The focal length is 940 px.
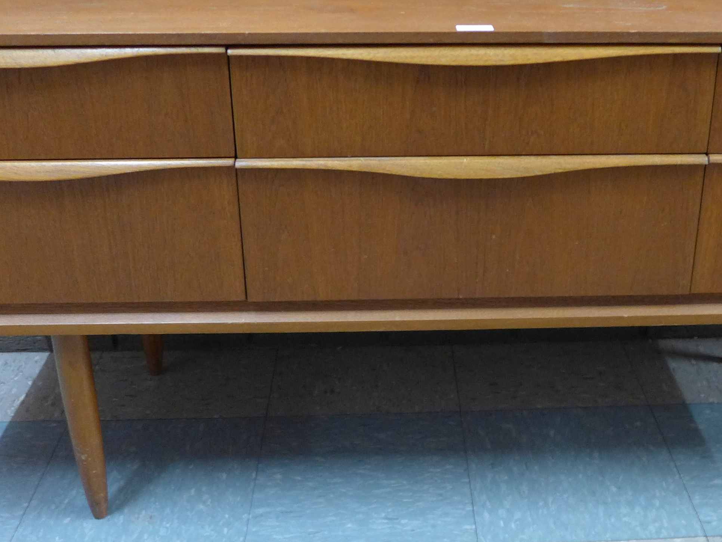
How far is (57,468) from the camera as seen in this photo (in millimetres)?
1785

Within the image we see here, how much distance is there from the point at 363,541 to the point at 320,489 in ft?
0.51

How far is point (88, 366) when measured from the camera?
154cm

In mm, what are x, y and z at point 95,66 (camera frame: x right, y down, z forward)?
(-343, -268, 1258)

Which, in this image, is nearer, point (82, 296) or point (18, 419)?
point (82, 296)

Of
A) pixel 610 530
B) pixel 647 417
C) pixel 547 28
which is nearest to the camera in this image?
pixel 547 28

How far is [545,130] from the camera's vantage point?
49.9 inches

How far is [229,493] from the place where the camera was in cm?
170

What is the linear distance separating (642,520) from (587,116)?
0.73 m

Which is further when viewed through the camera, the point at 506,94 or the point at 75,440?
the point at 75,440

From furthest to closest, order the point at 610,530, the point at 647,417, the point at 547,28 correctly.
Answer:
the point at 647,417
the point at 610,530
the point at 547,28

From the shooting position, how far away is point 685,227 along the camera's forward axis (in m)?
1.32

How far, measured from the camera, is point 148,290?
4.60 ft

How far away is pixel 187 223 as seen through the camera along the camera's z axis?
1.35m

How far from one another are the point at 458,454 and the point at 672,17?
2.91 ft

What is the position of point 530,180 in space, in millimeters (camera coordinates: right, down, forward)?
(237, -126, 1295)

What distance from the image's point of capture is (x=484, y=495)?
1.65 meters

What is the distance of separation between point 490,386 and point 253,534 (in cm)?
60

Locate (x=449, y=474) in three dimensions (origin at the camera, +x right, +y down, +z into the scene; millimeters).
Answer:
(162, 366, 1710)

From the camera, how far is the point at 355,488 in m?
1.69

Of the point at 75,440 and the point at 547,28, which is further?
the point at 75,440

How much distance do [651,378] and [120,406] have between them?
3.58ft

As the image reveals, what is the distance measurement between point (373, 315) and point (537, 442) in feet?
1.82
